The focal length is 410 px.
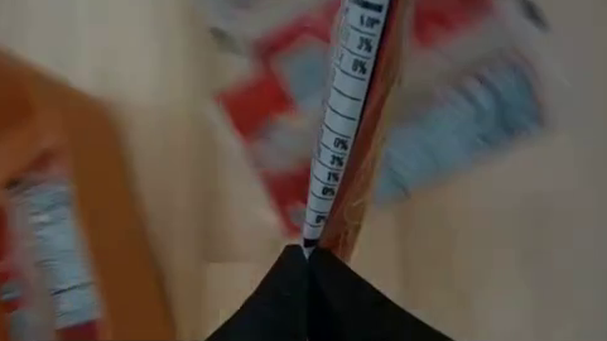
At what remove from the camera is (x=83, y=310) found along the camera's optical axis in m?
0.290

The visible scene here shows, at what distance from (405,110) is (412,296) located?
116 millimetres

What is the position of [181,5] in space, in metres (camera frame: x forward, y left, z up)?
(0.329, 0.098, 0.132)

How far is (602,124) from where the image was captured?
0.233 meters

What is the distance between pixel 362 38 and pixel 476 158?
0.633ft

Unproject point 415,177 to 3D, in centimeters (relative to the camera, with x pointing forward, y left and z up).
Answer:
(26.0, -6.9, -0.5)

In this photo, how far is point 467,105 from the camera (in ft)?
0.837

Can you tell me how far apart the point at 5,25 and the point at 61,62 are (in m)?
0.087

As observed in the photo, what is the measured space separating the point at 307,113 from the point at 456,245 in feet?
0.426

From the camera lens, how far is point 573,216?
0.235 metres

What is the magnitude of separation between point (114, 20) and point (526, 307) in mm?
372

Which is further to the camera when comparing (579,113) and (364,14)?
(579,113)

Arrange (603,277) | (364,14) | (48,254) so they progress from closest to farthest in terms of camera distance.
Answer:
(364,14), (603,277), (48,254)

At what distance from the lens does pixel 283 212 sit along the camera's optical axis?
28.6cm

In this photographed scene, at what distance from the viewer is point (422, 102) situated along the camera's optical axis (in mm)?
263

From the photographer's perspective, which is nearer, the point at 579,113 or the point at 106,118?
the point at 579,113

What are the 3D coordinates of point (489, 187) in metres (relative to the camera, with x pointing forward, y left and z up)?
(0.250, -0.109, -0.010)

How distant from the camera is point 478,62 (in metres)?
0.255

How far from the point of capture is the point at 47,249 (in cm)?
30.6

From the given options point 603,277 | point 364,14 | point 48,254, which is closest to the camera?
point 364,14

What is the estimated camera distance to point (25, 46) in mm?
372

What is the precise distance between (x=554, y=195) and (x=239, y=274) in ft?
0.668
